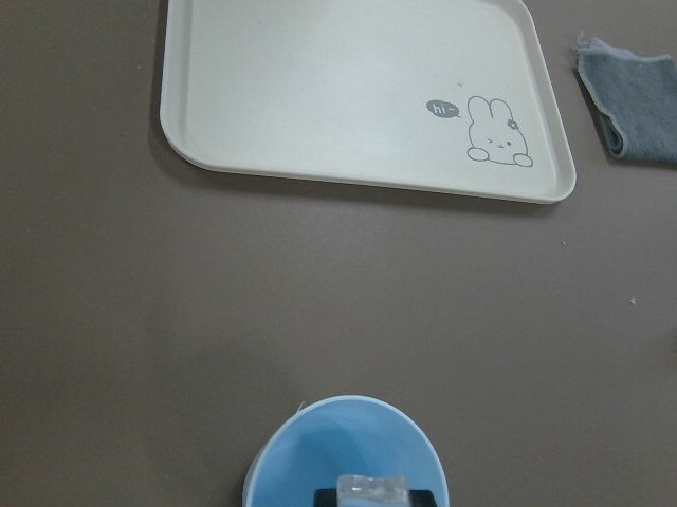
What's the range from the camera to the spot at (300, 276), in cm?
Roughly 29.2 centimeters from the viewpoint.
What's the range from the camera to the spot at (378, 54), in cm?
Roughly 37.9 centimeters from the viewpoint.
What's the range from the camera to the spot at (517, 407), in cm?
Roughly 30.6 centimeters from the viewpoint.
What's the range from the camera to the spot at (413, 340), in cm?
Roughly 30.0 centimeters from the viewpoint.
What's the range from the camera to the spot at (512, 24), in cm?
Roughly 44.7 centimeters from the viewpoint.
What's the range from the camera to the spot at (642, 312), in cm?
Roughly 36.9 centimeters from the viewpoint.
